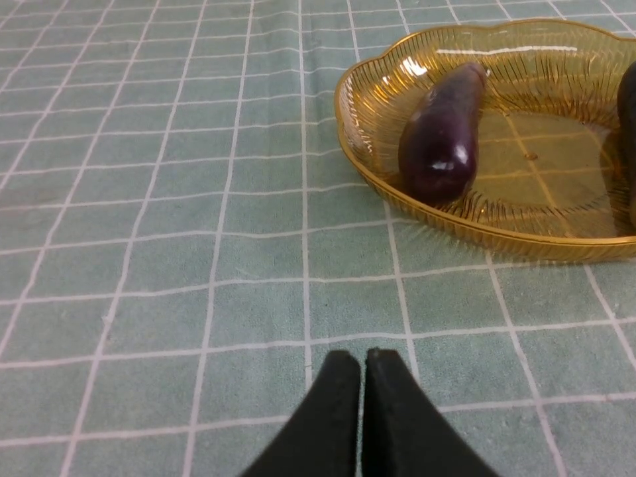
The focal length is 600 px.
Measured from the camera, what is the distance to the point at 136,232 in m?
0.345

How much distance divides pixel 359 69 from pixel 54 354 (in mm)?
250

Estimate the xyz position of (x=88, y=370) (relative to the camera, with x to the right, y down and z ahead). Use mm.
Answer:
(-102, 59, 274)

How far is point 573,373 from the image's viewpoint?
0.832ft

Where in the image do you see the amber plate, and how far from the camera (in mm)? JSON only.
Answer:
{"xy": [519, 246], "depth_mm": 283}

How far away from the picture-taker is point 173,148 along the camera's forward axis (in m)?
0.410

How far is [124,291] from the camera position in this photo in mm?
310

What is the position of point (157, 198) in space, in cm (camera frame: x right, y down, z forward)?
(-9.7, -2.4, 36.8)

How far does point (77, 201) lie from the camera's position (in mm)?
371

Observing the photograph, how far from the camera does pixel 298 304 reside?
0.967 ft

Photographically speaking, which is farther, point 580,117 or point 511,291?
point 580,117

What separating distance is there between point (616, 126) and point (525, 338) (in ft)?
0.655

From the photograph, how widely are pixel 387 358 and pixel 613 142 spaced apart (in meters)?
0.335

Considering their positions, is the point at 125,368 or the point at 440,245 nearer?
the point at 125,368

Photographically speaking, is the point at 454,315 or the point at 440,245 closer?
the point at 454,315

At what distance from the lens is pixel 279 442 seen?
3.22 inches

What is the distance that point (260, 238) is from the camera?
33.5 cm

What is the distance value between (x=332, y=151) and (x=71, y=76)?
0.247 meters
